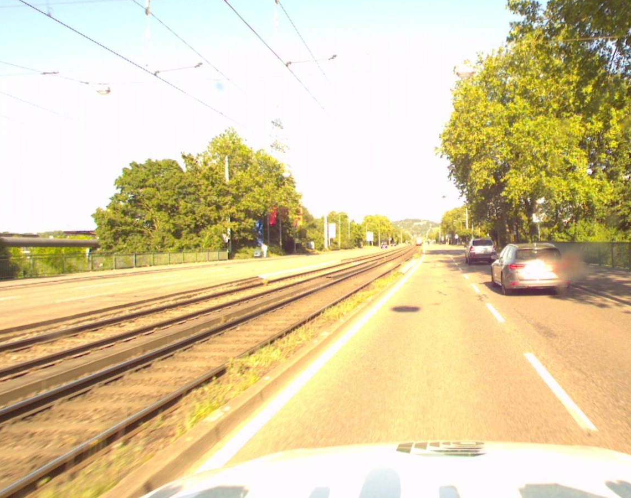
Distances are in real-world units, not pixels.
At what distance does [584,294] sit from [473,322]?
5810 millimetres

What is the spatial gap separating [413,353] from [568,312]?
4850 mm

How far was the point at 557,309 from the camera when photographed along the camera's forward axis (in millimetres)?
10712

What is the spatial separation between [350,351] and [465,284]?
474 inches

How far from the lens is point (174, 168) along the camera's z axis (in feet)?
199

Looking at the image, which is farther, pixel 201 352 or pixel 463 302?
pixel 463 302

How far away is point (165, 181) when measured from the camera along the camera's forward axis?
59699 mm

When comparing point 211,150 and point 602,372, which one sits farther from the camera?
point 211,150

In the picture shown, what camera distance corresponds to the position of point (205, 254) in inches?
2121

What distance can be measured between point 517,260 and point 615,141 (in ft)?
114

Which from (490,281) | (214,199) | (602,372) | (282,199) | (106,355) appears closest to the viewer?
(602,372)

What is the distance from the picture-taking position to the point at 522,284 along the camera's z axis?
41.8ft

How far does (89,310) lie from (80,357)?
6.81 meters

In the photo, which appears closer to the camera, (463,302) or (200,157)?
(463,302)

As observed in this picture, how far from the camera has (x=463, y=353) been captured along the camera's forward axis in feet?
23.0

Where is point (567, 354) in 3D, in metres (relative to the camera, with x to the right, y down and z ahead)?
(3.35, 1.39, 6.61)

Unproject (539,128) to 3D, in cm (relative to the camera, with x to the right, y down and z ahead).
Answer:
(1774, -940, 3942)

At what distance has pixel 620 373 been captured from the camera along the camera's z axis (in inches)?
215

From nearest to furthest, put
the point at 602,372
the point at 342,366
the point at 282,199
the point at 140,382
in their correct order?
the point at 602,372
the point at 342,366
the point at 140,382
the point at 282,199

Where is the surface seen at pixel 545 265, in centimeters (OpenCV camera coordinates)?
(579, 42, 1252)

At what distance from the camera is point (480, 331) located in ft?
28.1

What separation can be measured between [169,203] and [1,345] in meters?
48.4

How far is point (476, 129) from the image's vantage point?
41.7 meters
